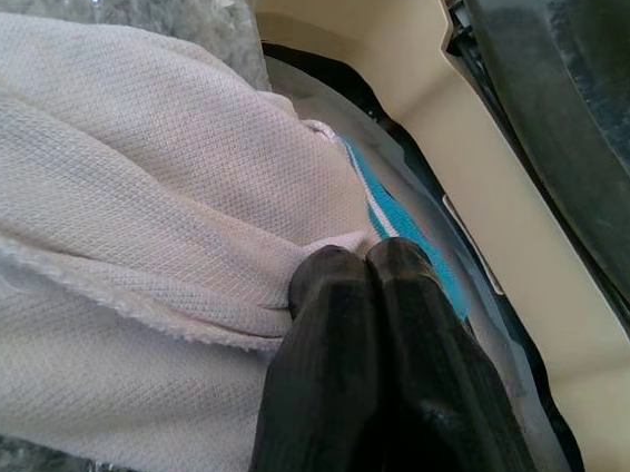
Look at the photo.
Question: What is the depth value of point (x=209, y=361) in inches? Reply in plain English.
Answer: Roughly 3.2 inches from the viewpoint.

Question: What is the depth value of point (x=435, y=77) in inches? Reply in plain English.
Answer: Roughly 14.6 inches from the viewpoint.

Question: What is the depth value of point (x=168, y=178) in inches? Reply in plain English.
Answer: Roughly 3.6 inches from the viewpoint.

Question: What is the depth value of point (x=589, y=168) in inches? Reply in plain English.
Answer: Roughly 12.7 inches from the viewpoint.

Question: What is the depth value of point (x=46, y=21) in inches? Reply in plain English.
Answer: Roughly 3.6 inches from the viewpoint.

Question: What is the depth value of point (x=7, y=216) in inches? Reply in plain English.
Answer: Roughly 2.8 inches from the viewpoint.

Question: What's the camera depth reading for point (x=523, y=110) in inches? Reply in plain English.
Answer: The camera is 13.3 inches from point (x=523, y=110).

